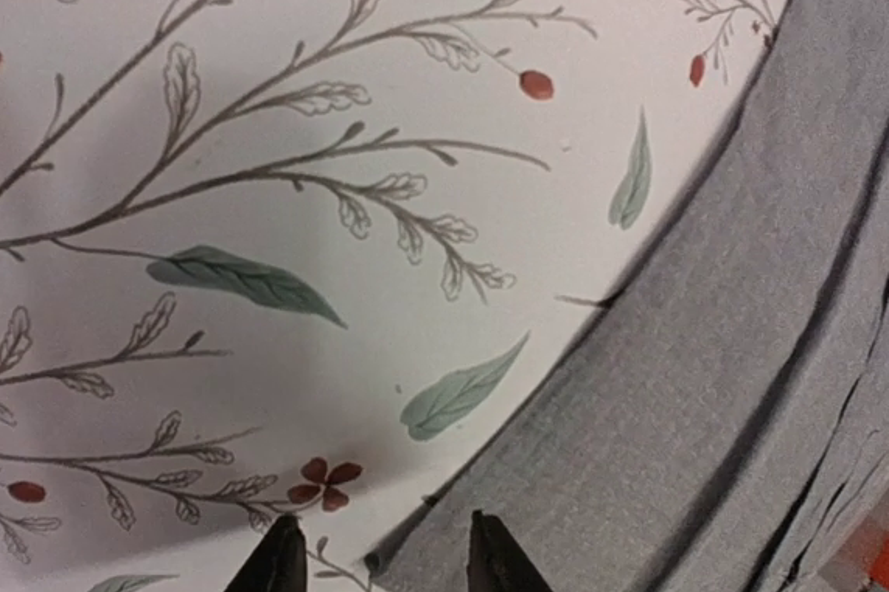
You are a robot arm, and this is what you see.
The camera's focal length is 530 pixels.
For the fingers to line up with the grey cloth at x=690, y=463, the hand should shift 0.099 m right.
The camera's distance to the grey cloth at x=690, y=463 comes out to 0.147 m.
